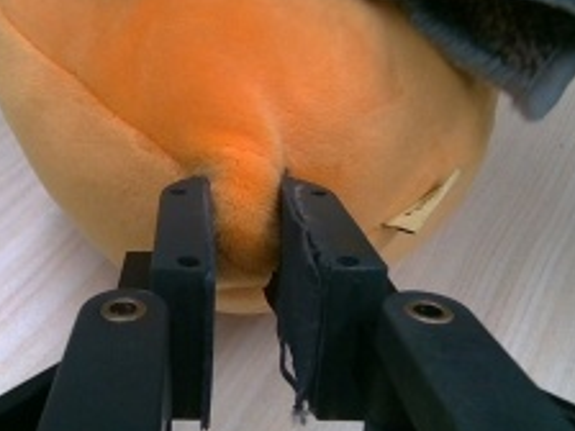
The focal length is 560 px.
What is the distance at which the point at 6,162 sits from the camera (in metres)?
0.192

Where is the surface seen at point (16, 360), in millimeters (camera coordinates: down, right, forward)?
(43, -79, 154)

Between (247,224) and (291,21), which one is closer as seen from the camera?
(247,224)

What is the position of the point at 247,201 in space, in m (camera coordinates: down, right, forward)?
(-0.003, -0.007, 0.099)

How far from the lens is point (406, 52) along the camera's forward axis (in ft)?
0.434

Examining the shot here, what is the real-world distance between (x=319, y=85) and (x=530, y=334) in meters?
0.122

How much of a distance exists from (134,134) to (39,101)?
0.025m

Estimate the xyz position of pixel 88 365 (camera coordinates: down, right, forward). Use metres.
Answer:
(0.016, -0.022, 0.058)

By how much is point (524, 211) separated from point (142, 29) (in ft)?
0.522

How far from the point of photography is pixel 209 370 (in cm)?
7.7

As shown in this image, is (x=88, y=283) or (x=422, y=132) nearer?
(x=422, y=132)

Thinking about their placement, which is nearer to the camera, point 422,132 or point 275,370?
point 422,132

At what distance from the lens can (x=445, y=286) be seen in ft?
0.640

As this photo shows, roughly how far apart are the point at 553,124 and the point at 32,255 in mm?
213

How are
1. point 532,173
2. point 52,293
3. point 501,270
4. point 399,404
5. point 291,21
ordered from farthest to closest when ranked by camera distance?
point 532,173 → point 501,270 → point 52,293 → point 291,21 → point 399,404

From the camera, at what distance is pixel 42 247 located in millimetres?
176

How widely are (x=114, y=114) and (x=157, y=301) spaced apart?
0.177 ft

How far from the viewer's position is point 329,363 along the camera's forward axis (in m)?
0.081

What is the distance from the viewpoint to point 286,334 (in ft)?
0.310

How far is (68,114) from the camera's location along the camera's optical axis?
4.31 inches

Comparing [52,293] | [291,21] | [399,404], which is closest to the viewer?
[399,404]

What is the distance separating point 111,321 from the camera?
66 mm

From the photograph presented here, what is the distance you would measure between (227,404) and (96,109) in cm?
9.4
